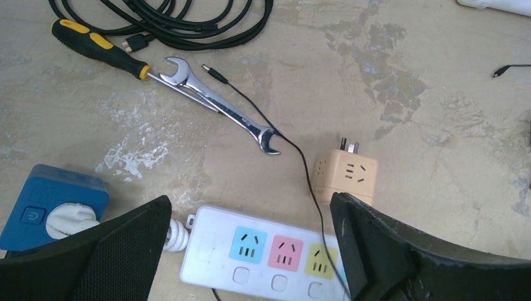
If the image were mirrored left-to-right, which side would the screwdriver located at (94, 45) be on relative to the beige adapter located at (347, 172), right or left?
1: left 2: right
2

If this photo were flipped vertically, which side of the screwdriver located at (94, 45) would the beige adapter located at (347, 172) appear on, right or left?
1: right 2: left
1

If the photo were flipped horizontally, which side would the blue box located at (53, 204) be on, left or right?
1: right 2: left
1

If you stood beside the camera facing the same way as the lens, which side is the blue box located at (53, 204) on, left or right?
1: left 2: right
1

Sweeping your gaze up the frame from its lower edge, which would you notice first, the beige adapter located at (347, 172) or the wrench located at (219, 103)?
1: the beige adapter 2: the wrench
1

